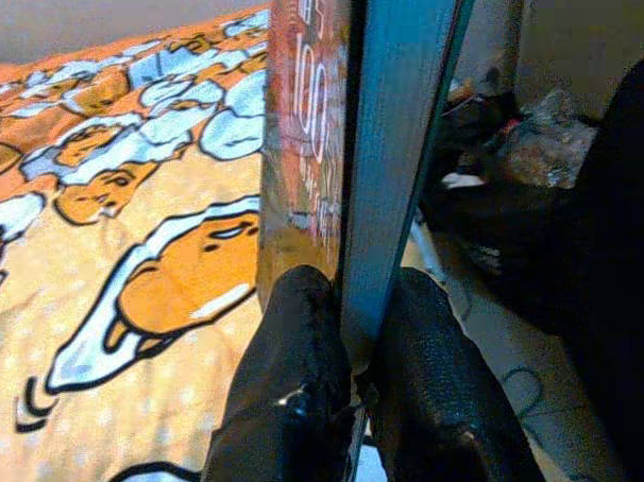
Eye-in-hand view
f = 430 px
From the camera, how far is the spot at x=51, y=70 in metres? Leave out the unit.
1.106

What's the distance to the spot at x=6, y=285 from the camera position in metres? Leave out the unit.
0.392

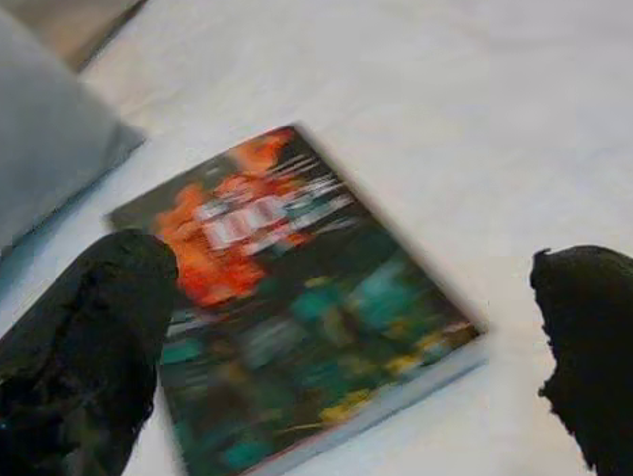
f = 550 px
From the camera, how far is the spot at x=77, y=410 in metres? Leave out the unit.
0.066

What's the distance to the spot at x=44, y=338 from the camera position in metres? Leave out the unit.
0.066

